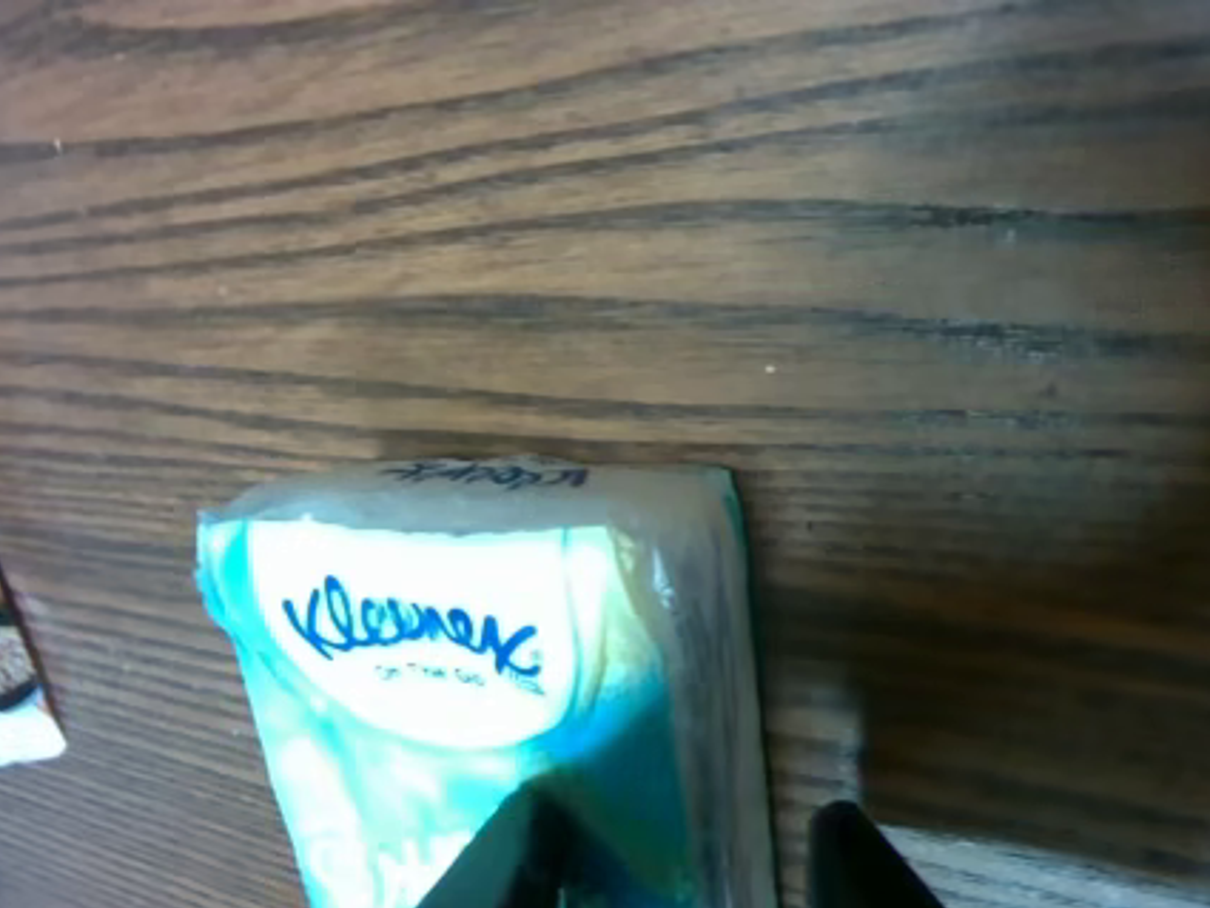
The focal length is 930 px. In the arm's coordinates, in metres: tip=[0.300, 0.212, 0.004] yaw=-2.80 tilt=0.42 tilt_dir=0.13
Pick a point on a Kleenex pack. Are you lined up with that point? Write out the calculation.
Kleenex pack: at (479, 715)
Spot straight below the gripper: (710, 847)
Error right in the image ≈ -0.020 m
Error up in the image ≈ 0.016 m
Image right, in the arm's axes = (cos(yaw), sin(yaw)) = (cos(-2.80), sin(-2.80)) = (-0.942, -0.335)
Image up, in the arm's axes = (-sin(yaw), cos(yaw)) = (0.335, -0.942)
Move = error right * image right + error up * image up = -0.020 * (-0.942, -0.335) + 0.016 * (0.335, -0.942) = (0.024, -0.008) m
Target = tip + move = (0.300, 0.212) + (0.024, -0.008) = (0.324, 0.204) m
Length of the move = sqrt(0.024^2 + (-0.008)^2) = 0.025 m
Lined up (within 0.02 m)? 0.025 >= 0.02, so no
